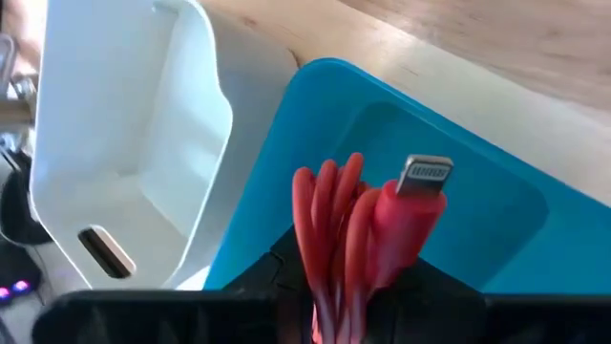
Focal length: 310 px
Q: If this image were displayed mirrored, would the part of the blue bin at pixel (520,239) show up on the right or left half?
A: Left.
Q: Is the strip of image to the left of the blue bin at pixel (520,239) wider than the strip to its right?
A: Yes.
